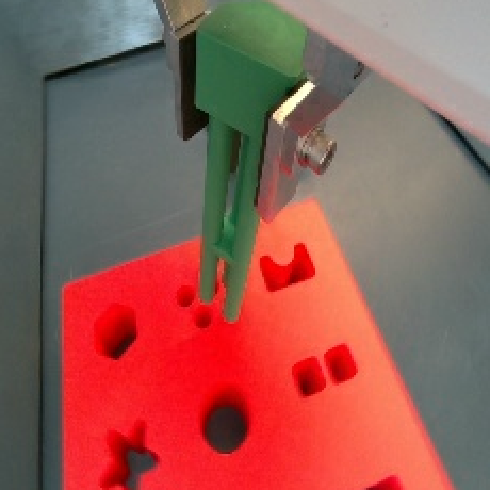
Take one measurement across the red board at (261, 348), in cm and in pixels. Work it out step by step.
Real size ≈ 23.7 cm
Endpoints: (64, 348), (384, 348)
Apparent size = 384 - 64 = 320 px
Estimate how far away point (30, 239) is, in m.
0.34
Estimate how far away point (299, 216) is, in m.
0.30
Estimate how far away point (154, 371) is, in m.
0.24
